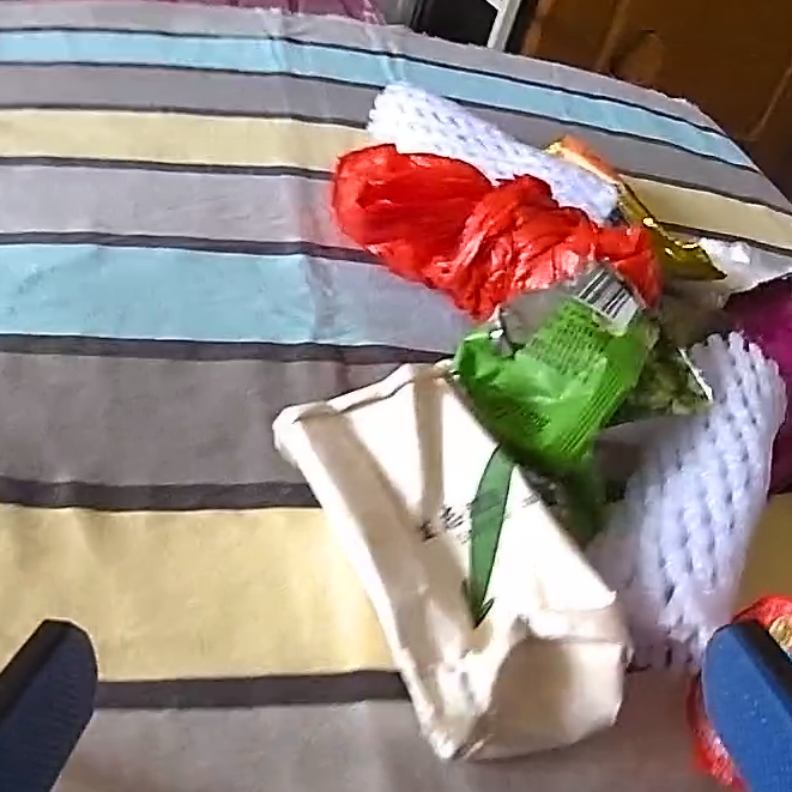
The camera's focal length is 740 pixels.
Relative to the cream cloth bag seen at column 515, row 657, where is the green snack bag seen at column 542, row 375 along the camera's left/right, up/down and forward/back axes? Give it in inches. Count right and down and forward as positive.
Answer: 0.5, -2.3, 1.8
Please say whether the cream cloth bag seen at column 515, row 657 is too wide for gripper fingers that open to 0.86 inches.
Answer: yes
